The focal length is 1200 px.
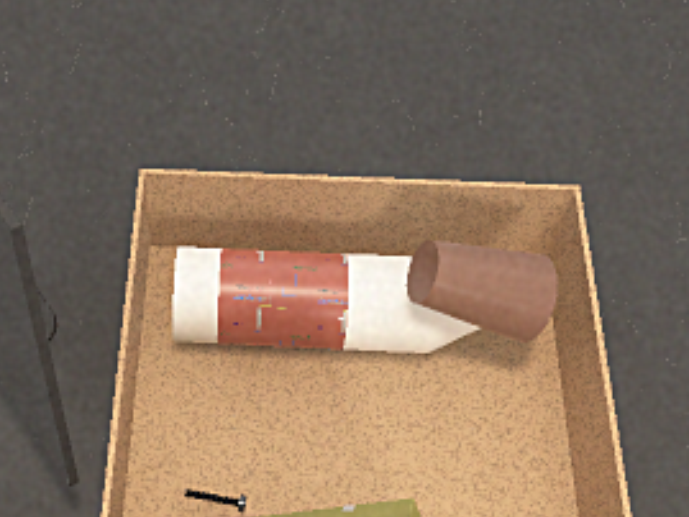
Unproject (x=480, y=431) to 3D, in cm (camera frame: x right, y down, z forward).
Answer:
(12.0, 15.5, 110.4)

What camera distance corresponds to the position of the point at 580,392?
107.7 centimetres

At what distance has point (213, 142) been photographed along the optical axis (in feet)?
4.176

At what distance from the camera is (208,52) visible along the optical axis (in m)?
1.347

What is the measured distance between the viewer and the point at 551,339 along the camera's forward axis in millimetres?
1167

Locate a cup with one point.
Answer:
(485, 287)

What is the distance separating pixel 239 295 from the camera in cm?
106.6

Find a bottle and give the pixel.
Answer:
(303, 300)

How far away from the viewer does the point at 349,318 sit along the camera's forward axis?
107.6cm

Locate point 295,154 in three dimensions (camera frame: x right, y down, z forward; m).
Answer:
(-0.052, -0.110, 1.272)

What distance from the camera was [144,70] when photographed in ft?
4.342

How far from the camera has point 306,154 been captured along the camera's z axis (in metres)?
1.273
